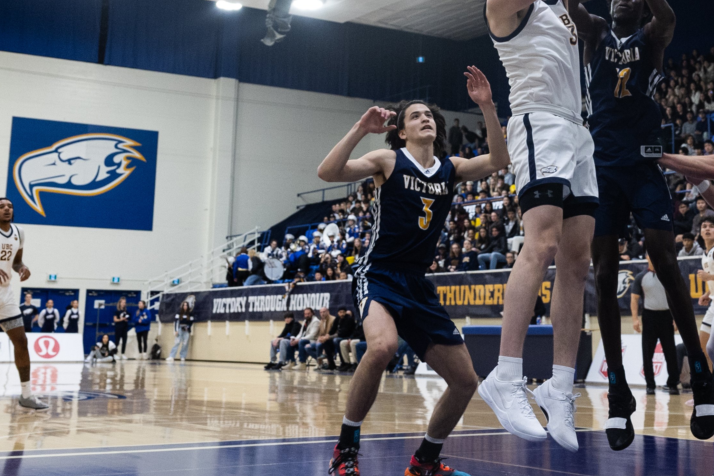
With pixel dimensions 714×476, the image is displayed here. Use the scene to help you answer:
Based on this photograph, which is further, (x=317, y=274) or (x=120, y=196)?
(x=120, y=196)

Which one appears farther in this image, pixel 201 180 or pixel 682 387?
pixel 201 180

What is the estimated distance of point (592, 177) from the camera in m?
4.53

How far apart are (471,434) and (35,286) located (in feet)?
71.2

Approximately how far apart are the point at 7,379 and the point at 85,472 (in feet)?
34.2

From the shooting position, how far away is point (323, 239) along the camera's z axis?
25.1m

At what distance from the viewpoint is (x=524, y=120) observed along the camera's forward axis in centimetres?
444

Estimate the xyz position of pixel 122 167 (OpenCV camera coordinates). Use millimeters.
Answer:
(-6496, -1976, 28295)

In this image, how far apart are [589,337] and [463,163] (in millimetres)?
9869

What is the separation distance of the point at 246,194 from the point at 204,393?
17.3 metres

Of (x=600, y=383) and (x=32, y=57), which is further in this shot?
(x=32, y=57)

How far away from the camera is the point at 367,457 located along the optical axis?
244 inches

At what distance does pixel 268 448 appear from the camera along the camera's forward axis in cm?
664

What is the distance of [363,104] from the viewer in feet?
101

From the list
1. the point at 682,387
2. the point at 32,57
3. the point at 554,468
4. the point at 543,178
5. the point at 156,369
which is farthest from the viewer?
the point at 32,57

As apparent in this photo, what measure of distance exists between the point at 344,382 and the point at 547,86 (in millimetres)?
11378

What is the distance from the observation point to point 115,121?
2818 centimetres

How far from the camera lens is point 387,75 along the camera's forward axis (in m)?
30.7

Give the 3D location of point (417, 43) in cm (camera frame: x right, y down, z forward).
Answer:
(186, -597, 3040)

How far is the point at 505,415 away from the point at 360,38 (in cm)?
2706

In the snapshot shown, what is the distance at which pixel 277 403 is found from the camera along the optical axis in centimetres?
1093

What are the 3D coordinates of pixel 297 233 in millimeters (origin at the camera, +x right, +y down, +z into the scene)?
(-1674, -144, 28940)

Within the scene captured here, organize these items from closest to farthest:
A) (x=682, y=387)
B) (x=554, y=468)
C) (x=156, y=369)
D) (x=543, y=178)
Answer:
(x=543, y=178), (x=554, y=468), (x=682, y=387), (x=156, y=369)
